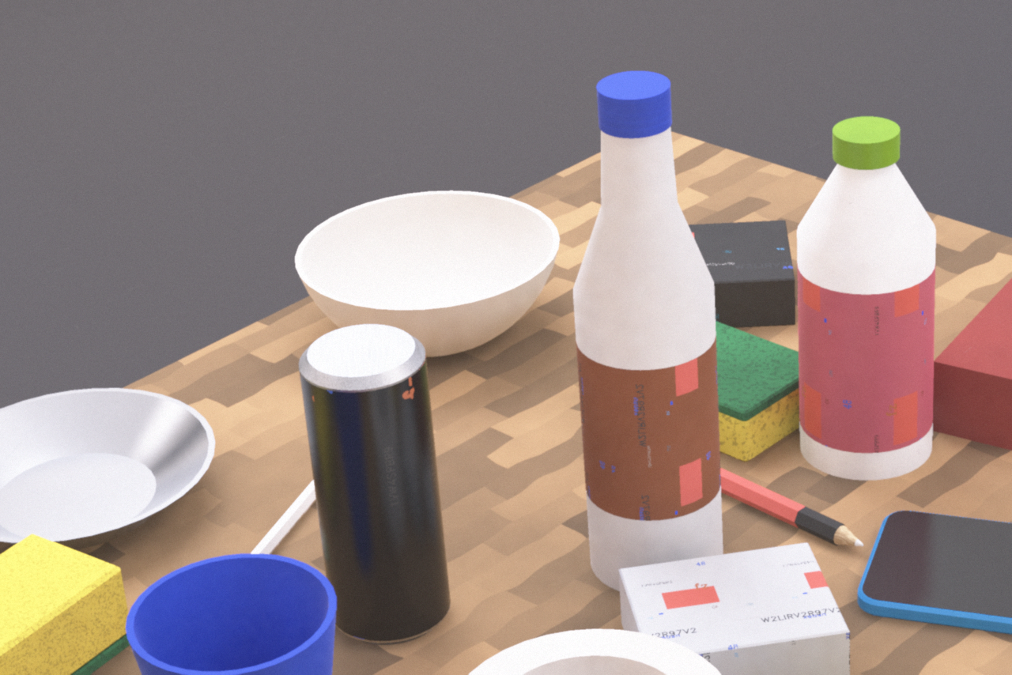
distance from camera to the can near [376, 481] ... 39 inches
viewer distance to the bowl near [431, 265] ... 52 inches
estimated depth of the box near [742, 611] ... 38 inches
